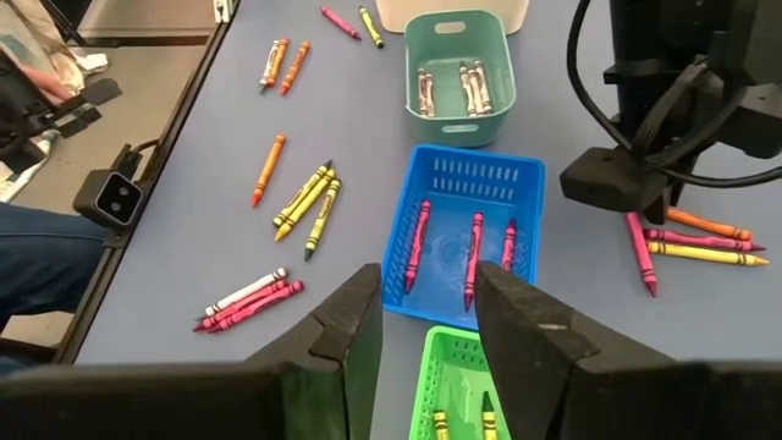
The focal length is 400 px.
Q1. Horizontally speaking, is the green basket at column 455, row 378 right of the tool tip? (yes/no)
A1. yes

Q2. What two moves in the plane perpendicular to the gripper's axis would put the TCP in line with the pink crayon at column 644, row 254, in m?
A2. right: 0.206 metres; down: 0.091 metres

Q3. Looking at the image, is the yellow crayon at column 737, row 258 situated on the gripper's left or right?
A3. right

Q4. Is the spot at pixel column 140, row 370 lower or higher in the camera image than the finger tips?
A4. lower

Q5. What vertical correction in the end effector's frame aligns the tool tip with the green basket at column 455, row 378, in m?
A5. down: 0.172 metres

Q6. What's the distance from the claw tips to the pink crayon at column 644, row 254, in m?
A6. ~0.306 metres

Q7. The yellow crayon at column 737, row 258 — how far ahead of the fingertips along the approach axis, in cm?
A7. ~19.8 centimetres

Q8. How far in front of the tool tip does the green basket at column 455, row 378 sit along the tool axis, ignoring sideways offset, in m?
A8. ~0.152 metres

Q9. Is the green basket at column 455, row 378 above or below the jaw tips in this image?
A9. below

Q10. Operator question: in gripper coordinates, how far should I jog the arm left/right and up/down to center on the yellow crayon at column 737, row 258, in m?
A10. right: 0.278 metres; down: 0.090 metres

